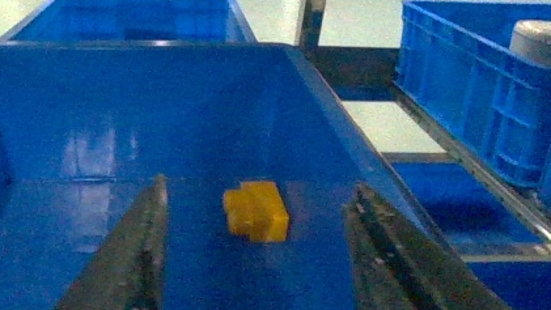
> Ignore everything else; how wide is the yellow block located at x=258, y=211?
~66mm
> Let me know the depth of the yellow block located at x=258, y=211.
~535mm
